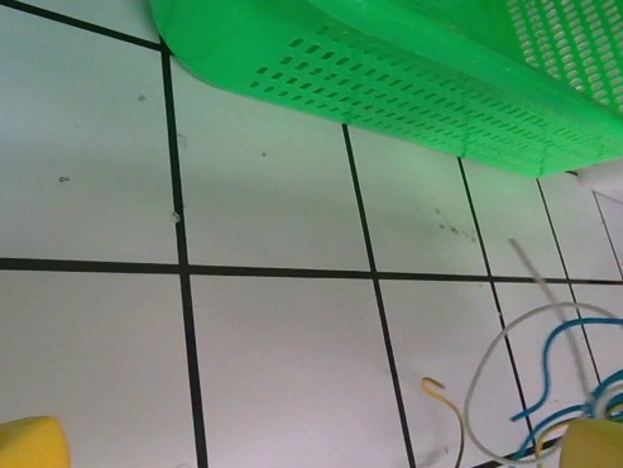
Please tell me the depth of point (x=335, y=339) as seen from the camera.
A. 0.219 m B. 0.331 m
A

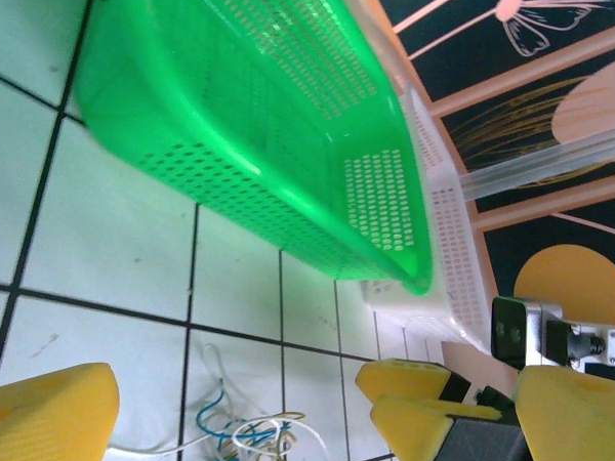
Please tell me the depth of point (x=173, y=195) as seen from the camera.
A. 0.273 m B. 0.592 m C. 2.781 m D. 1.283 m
A

